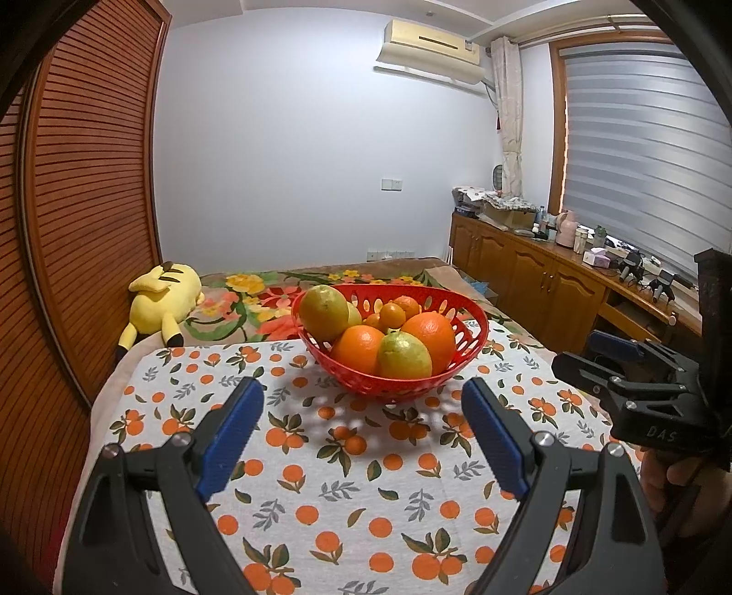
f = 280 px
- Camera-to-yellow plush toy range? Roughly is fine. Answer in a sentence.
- The distance between the lens and the yellow plush toy is 0.8 m.
